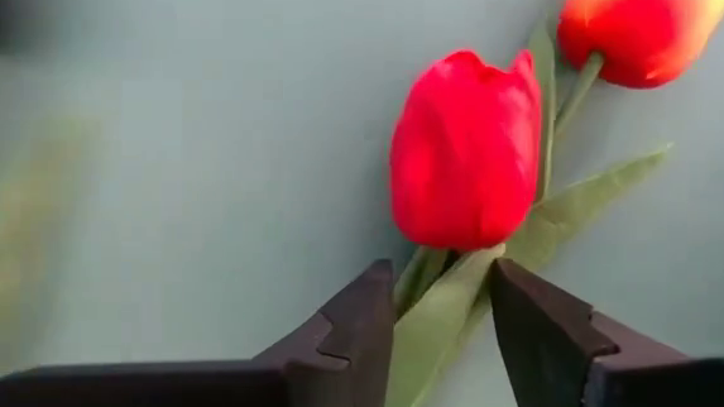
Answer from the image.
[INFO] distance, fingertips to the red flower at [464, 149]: 3.9 centimetres
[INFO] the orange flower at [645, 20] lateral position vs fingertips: 4.1 centimetres right
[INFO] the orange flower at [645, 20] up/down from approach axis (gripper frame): 6.2 centimetres up
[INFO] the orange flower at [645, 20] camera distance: 9.1 centimetres
